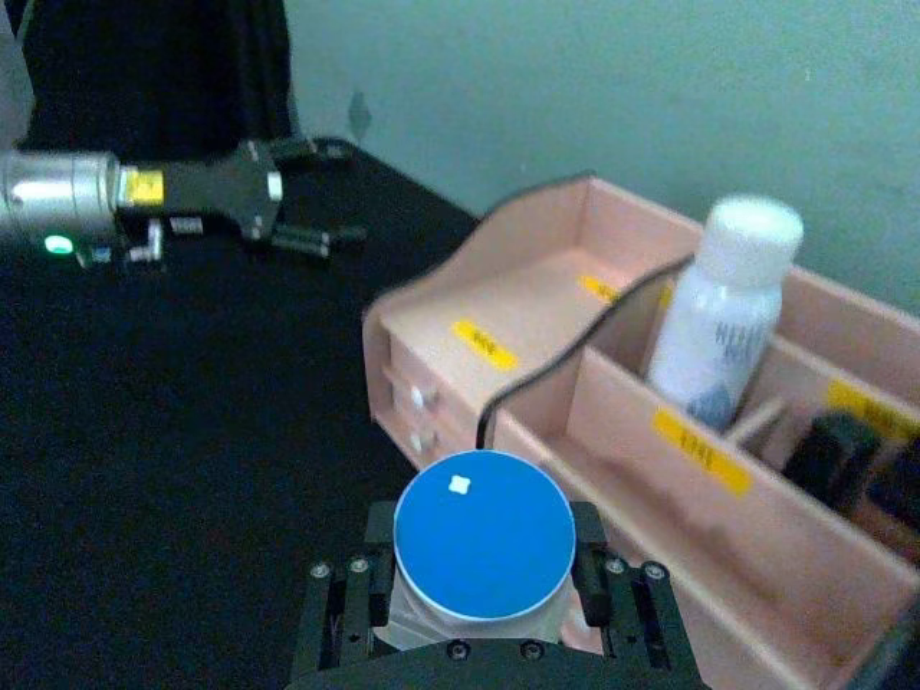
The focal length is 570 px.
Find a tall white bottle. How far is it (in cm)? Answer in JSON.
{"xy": [723, 315], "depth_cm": 23.2}
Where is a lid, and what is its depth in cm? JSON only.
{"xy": [483, 531], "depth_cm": 14.5}
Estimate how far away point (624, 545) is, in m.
0.23
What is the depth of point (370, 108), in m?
0.77
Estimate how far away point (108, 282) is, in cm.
51.6
